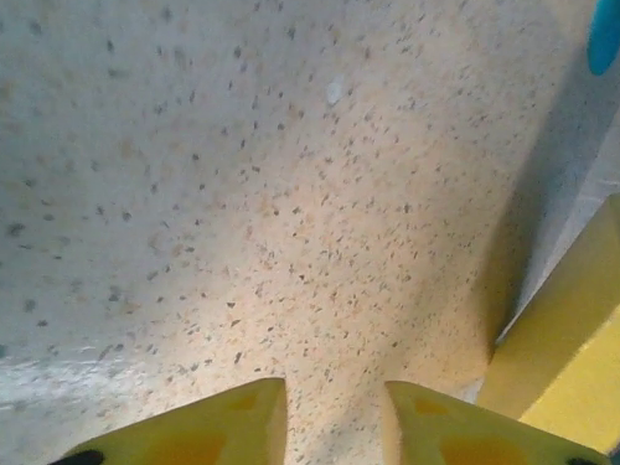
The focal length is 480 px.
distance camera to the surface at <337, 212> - 0.18 m
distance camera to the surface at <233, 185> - 0.14 m
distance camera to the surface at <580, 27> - 0.29 m
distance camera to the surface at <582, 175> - 0.39 m
